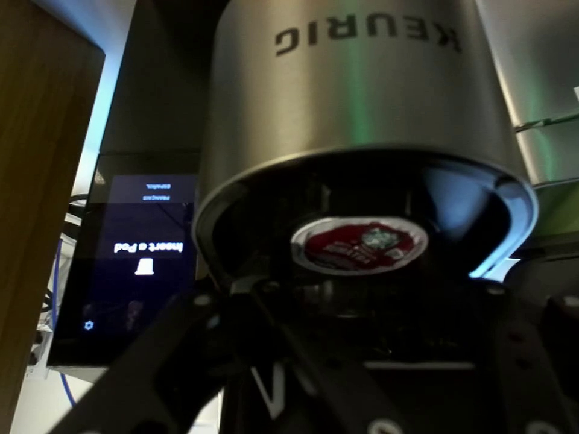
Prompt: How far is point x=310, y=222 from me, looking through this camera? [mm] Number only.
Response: 147

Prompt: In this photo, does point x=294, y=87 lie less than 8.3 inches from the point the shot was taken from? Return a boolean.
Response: True

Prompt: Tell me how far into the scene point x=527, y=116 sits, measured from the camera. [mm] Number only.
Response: 305

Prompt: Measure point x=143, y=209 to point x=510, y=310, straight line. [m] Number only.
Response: 0.191

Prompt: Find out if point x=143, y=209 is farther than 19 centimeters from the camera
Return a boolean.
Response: True

